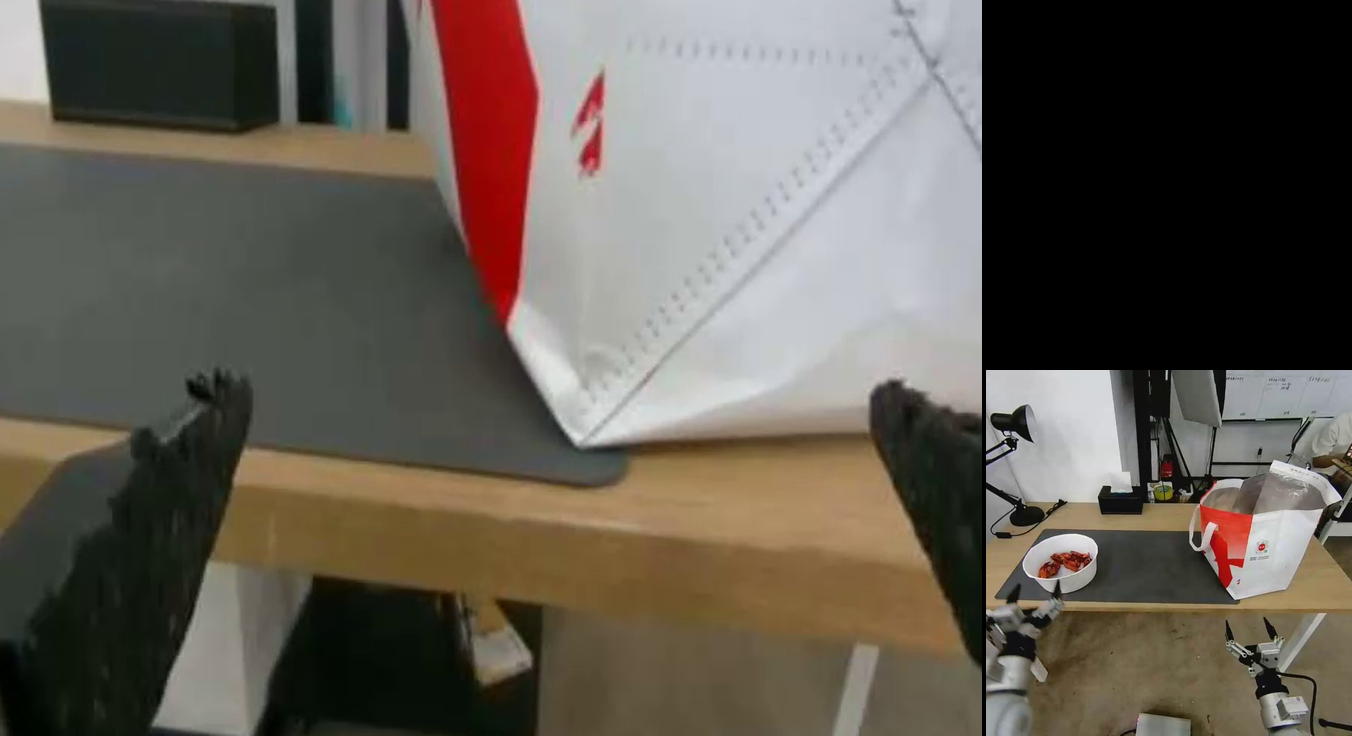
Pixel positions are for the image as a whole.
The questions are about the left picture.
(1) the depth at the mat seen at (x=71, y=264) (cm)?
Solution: Depth: 38.6 cm.
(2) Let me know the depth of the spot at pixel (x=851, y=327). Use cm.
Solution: Approximately 22.6 cm.
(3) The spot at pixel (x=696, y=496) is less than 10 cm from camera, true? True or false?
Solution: False.
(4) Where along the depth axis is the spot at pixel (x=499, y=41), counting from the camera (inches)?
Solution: The spot at pixel (x=499, y=41) sits about 9.0 in away.
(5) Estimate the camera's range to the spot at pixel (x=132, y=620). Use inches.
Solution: Somewhere near 3.5 in.
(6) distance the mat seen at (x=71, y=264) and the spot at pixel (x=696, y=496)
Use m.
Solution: That's roughly 0.334 m.
